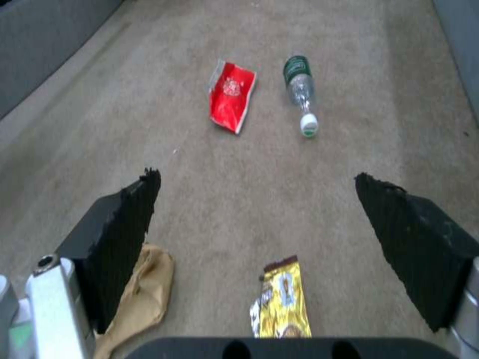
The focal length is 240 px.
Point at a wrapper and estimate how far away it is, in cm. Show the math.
Position in the image: (282, 303)
Opposite edges: (251, 305), (304, 296)
Span in pixels = √((304 - 251)² + (305 - 296)²) = 54 px
Physical span ≈ 7.0 cm
Depth = focal length · physical span / span in pixels = 240 · 7.0 / 54 = 31.1 cm
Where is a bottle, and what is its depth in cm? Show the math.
Position in the image: (301, 89)
Opposite edges: (291, 99), (314, 93)
Span in pixels = √((314 - 291)² + (99 - 93)²) = 24 px
Physical span ≈ 4.7 cm
Depth = focal length · physical span / span in pixels = 240 · 4.7 / 24 = 47.0 cm
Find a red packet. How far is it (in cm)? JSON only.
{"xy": [231, 94], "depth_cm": 55.5}
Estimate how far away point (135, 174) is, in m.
0.527
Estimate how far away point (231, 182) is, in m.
0.465
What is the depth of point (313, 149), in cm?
47.1
